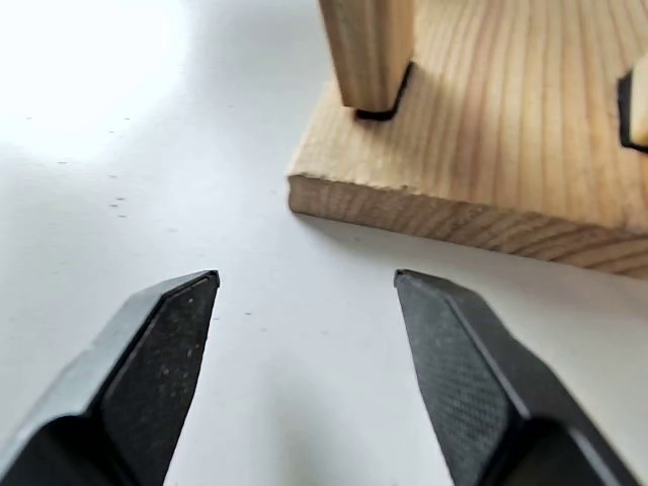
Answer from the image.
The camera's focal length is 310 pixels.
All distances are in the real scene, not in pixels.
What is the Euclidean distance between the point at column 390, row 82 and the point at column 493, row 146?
Roughly 5 centimeters

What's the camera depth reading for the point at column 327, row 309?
Roughly 12 centimeters

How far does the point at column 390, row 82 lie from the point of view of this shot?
Roughly 12 centimeters

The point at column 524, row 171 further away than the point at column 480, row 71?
No

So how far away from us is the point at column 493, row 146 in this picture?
Roughly 12 centimeters

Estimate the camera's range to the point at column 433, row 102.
Roughly 13 centimeters

